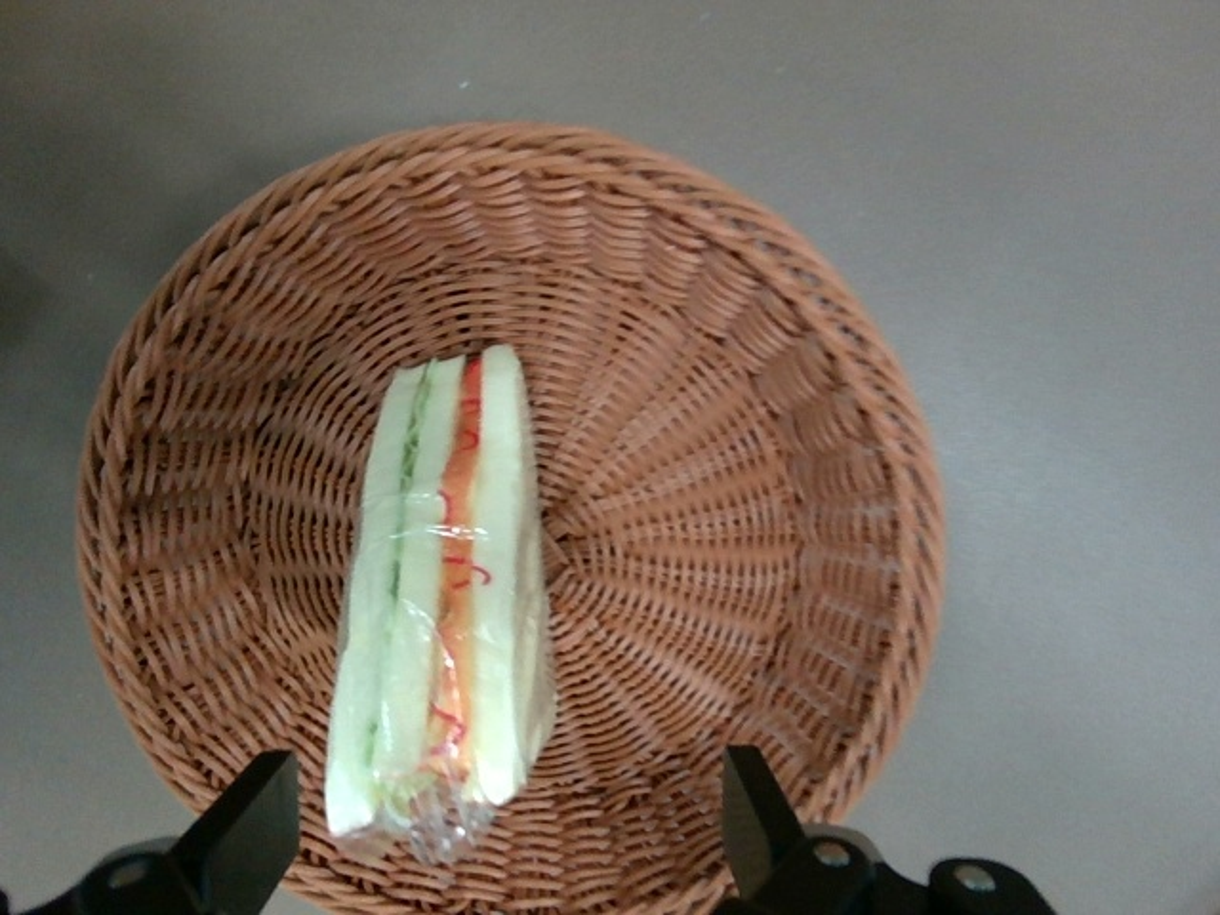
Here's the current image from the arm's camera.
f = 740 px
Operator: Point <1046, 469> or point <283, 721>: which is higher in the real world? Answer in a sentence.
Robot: It's point <283, 721>.
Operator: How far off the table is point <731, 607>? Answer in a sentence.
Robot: It's 17 mm up.
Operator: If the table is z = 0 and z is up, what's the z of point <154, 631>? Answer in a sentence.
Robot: Its height is 45 mm.
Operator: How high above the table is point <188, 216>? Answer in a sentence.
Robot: Its height is 0 mm.
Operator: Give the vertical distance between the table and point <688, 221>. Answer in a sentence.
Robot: Its height is 58 mm.
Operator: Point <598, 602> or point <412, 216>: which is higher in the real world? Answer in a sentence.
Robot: Point <412, 216> is higher.
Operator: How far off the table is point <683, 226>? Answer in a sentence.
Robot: It's 53 mm up.
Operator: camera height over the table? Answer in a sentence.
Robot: It's 292 mm up.
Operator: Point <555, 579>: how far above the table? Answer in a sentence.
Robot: Its height is 18 mm.
